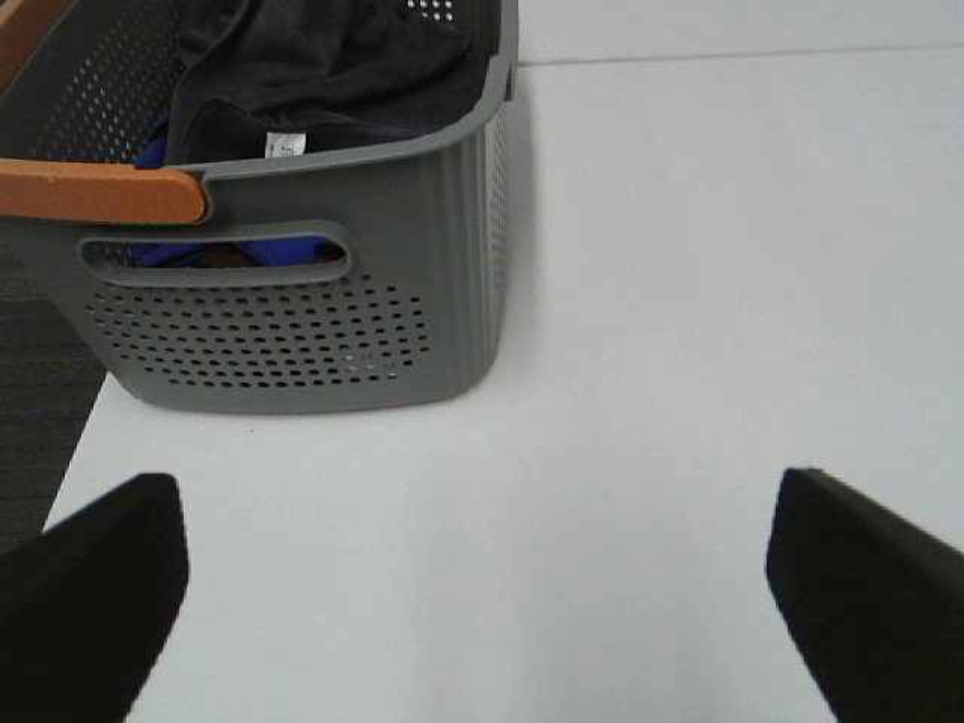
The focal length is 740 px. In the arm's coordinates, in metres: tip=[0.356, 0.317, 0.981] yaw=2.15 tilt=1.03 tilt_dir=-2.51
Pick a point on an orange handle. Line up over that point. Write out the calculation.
Orange handle: pixel (98, 195)
Where the gripper would land: below the image
Offset right in the image ≈ -0.155 m
Offset up in the image ≈ 0.174 m
Image right, in the arm's axes = (cos(yaw), sin(yaw)) = (cos(2.15), sin(2.15)) = (-0.547, 0.837)
Image up, in the arm's axes = (-sin(yaw), cos(yaw)) = (-0.837, -0.547)
Move = offset right · image right + offset up · image up = -0.155 · (-0.547, 0.837) + 0.174 · (-0.837, -0.547) = (-0.061, -0.225) m
New position = tip + move = (0.356, 0.317) + (-0.061, -0.225) = (0.295, 0.092) m
Length of the move = √((-0.061)² + (-0.225)²) = 0.233 m
Lined up to begin with (within 0.02 m)? 0.233 ≥ 0.02, so no
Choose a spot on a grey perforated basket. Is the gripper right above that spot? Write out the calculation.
Grey perforated basket: pixel (303, 323)
Where the gripper would land: below the image
Offset right in the image ≈ -0.098 m
Offset up in the image ≈ 0.180 m
Image right, in the arm's axes = (cos(yaw), sin(yaw)) = (cos(2.15), sin(2.15)) = (-0.547, 0.837)
Image up, in the arm's axes = (-sin(yaw), cos(yaw)) = (-0.837, -0.547)
Move = offset right · image right + offset up · image up = -0.098 · (-0.547, 0.837) + 0.180 · (-0.837, -0.547) = (-0.097, -0.180) m
New position = tip + move = (0.356, 0.317) + (-0.097, -0.180) = (0.259, 0.137) m
Length of the move = √((-0.097)² + (-0.180)²) = 0.204 m
Lined up (within 0.02 m)? 0.204 ≥ 0.02, so no
